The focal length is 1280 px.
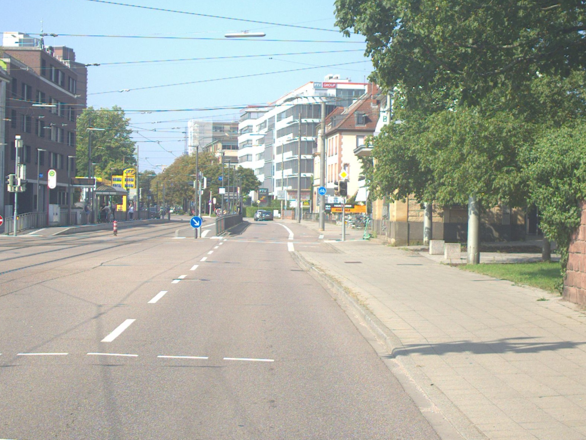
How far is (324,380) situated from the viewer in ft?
38.2

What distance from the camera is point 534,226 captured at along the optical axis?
54.8m

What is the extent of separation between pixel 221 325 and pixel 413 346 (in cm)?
342

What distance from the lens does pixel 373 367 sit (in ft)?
41.5

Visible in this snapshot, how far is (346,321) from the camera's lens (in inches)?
708

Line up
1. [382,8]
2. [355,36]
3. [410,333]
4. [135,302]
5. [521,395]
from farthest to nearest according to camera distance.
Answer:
1. [355,36]
2. [382,8]
3. [135,302]
4. [410,333]
5. [521,395]

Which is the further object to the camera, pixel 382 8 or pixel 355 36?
pixel 355 36

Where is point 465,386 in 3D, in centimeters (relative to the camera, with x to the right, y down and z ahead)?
(153, 146, 1142)

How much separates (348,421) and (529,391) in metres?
2.17

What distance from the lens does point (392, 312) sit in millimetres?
18289

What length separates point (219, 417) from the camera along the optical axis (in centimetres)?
936

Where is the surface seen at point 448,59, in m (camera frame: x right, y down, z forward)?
(2.97, -3.04, 24.60)

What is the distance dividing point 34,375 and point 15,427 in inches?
104

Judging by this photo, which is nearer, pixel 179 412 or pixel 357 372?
pixel 179 412

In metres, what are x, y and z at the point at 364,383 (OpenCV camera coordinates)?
(0.64, 1.44, 11.42)

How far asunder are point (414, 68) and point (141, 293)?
710 cm

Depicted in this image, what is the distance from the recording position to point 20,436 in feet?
27.4

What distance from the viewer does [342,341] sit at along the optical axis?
15.1m

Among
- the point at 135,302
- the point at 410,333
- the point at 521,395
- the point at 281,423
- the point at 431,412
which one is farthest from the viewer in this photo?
the point at 135,302

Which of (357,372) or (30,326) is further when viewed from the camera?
(30,326)

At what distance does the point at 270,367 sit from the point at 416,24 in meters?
13.2

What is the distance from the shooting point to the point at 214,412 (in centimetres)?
954

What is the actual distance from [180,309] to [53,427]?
9.50 m
